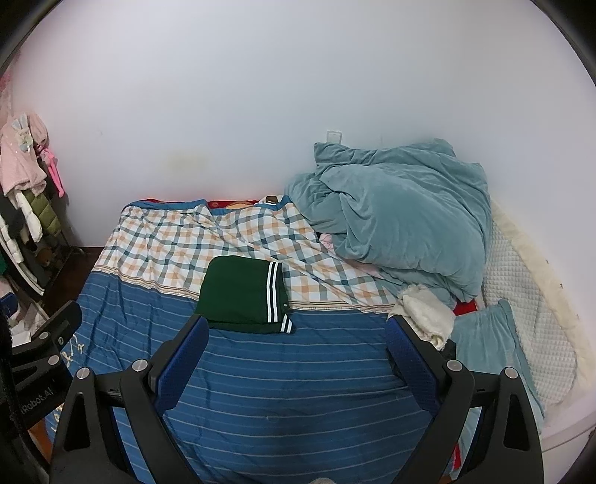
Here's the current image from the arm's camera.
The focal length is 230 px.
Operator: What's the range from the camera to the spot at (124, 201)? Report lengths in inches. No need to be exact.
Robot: around 51 in
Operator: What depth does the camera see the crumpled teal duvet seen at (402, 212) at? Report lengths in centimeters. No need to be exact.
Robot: around 93 cm
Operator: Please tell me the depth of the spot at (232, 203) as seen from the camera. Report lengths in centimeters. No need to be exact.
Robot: around 145 cm
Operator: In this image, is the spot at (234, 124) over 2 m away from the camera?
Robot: no
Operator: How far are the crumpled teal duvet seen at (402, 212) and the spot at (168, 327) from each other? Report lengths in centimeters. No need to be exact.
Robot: around 112 cm
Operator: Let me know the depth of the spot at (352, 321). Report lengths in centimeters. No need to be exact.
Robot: around 94 cm
